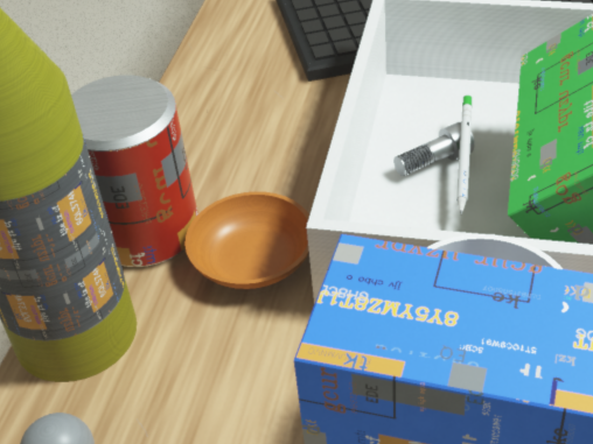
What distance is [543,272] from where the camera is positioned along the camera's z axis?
0.350 meters

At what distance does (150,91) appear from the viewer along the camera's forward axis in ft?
2.050

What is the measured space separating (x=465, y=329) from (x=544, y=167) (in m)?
0.267

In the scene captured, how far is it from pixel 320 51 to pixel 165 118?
0.233m

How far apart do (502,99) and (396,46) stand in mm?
94

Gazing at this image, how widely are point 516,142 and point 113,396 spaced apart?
0.292 m

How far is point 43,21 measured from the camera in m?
2.184

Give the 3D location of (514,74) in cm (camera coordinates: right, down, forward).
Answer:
(17.2, -11.7, 77.1)

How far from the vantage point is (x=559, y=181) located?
557 mm

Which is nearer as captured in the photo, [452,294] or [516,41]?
[452,294]

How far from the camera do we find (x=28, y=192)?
0.502m

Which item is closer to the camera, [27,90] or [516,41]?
[27,90]

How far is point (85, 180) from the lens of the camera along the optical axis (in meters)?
0.531

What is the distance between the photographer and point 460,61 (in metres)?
0.774

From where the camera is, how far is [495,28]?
0.746 meters

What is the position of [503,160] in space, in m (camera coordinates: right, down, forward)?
(0.151, -0.045, 0.713)
